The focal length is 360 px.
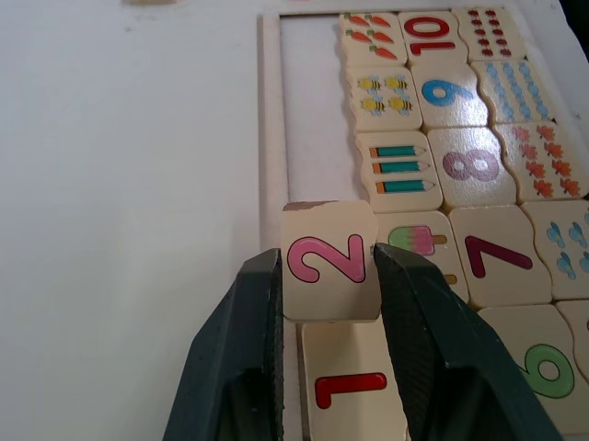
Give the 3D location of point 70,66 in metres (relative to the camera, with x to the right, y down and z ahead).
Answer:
(-0.103, -0.070, 0.166)

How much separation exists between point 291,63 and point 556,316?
14.2cm

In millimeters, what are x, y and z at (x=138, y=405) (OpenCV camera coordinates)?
(-47, 56, 108)

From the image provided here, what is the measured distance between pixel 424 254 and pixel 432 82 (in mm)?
80

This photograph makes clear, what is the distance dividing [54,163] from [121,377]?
8.9 cm

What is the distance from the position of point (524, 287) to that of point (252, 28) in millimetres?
162

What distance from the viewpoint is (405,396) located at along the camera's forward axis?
78 mm

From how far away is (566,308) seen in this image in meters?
0.117

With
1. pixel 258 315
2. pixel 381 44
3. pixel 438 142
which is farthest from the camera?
pixel 381 44

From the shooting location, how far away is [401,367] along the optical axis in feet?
0.263

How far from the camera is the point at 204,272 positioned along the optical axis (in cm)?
12.5

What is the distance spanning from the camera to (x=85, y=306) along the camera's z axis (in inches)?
4.72

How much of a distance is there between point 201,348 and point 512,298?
0.103 m

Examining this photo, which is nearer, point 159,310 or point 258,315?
point 258,315

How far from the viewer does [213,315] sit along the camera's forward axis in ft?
0.238

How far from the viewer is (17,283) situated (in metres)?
0.123

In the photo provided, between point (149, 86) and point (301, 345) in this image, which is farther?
point (149, 86)

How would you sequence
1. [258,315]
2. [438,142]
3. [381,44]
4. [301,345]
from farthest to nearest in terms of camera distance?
[381,44] > [438,142] > [301,345] > [258,315]

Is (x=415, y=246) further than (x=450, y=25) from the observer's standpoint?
No

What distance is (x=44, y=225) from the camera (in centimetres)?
13.2

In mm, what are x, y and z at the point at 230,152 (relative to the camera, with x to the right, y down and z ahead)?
(-26, -27, 146)

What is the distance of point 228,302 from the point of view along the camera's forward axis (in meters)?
0.075

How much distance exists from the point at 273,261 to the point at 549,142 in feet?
0.418
